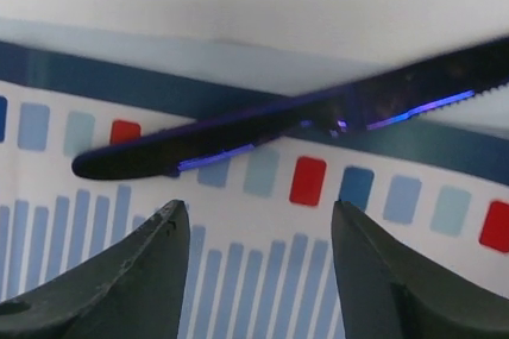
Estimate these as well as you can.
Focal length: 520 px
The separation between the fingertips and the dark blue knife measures 2.5 inches.
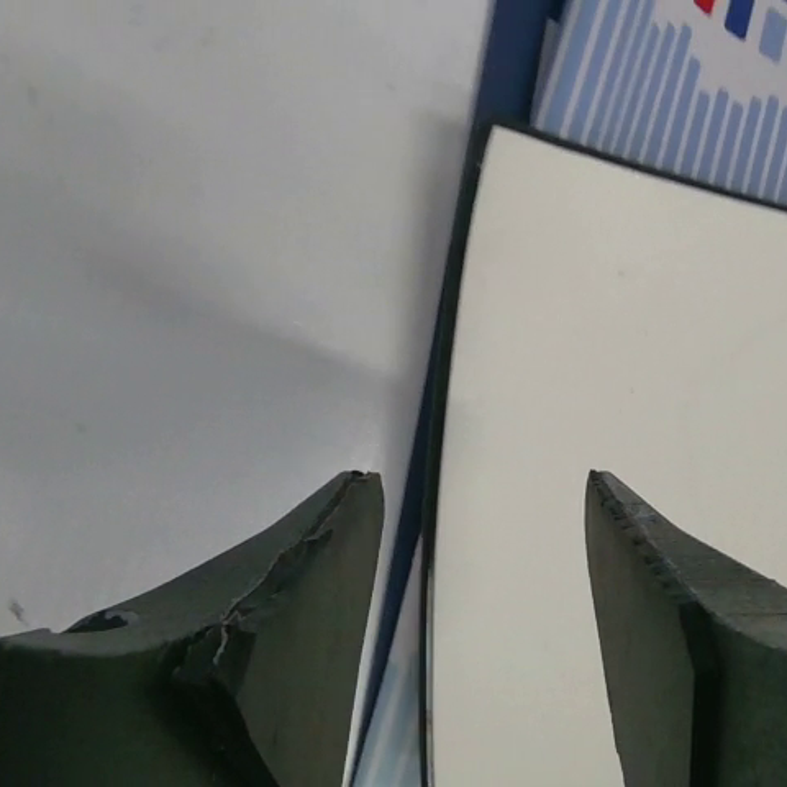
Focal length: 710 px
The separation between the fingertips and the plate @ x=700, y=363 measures 6.4 inches.
